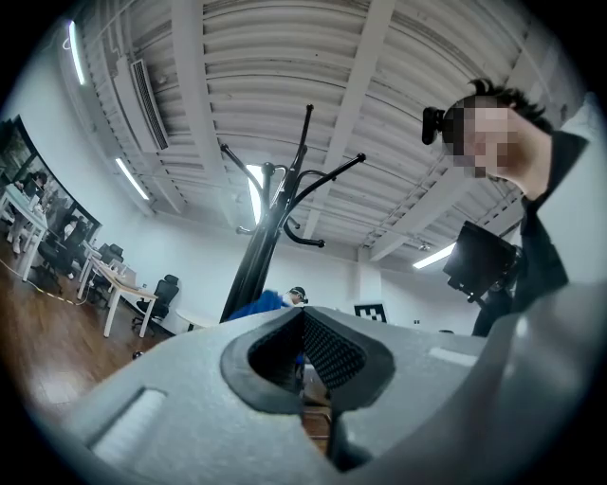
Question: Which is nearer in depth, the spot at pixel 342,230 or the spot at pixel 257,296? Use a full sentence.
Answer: Depth-wise, of the spot at pixel 342,230 and the spot at pixel 257,296, the nearer is the spot at pixel 257,296.

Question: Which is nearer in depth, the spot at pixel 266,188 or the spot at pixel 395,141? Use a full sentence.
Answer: Depth-wise, of the spot at pixel 266,188 and the spot at pixel 395,141, the nearer is the spot at pixel 266,188.

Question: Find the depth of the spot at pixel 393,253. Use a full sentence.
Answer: The image puts the spot at pixel 393,253 at a depth of 315 centimeters.

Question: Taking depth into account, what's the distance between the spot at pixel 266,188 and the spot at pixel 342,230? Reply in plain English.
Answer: Straight-line distance, the spot at pixel 266,188 to the spot at pixel 342,230: 290 centimeters.

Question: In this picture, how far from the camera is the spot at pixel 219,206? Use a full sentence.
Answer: The image puts the spot at pixel 219,206 at a depth of 308 centimeters.

